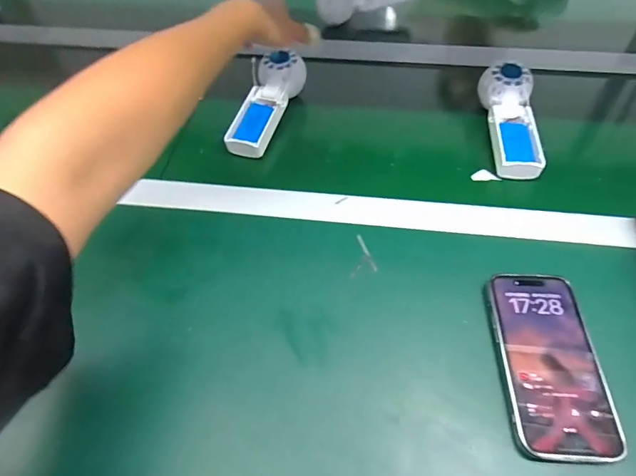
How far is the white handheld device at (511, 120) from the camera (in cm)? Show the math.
Edge pixels: (501, 62), (519, 180)
Actual size parallel to the image plane ≈ 14.5 cm
Size in pixels = √((519 − 501)² + (180 − 62)²) = 119 px
Focal length ≈ 410 px
Distance = focal length × actual size ÷ size in pixels = 410 × 14.5 ÷ 119 = 50.0 cm
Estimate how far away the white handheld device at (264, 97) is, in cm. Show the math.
Edge pixels: (285, 50), (247, 158)
Actual size parallel to the image plane ≈ 14.9 cm
Size in pixels = √((285 − 247)² + (158 − 50)²) = 114 px
Distance = focal length × actual size ÷ size in pixels = 410 × 14.9 ÷ 114 = 53.6 cm
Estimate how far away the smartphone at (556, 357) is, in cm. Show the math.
Edge pixels: (536, 275), (574, 463)
Actual size parallel to the image plane ≈ 15.5 cm
Size in pixels = √((574 − 536)² + (463 − 275)²) = 192 px
Distance = focal length × actual size ÷ size in pixels = 410 × 15.5 ÷ 192 = 33.1 cm
